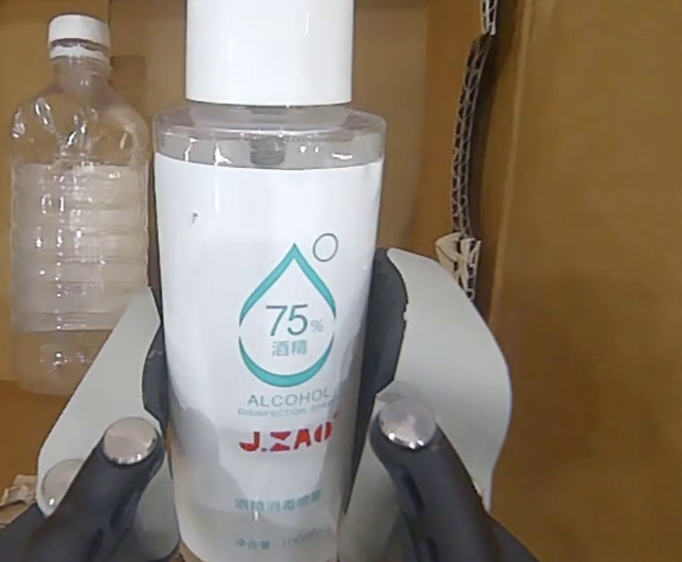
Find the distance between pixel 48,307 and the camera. 0.262 metres
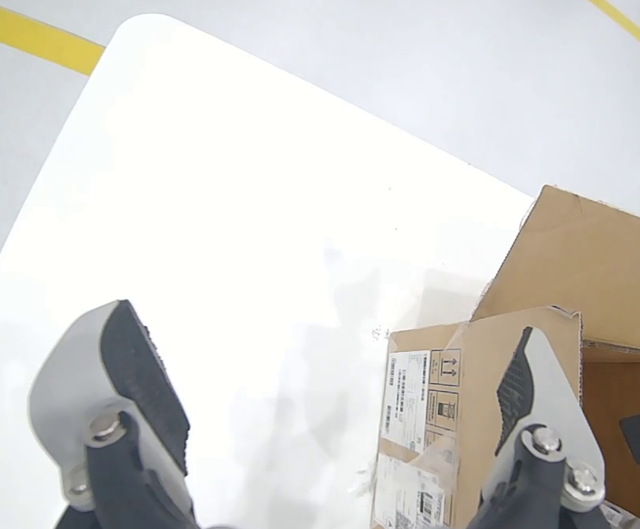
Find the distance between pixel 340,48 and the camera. 1.313 metres
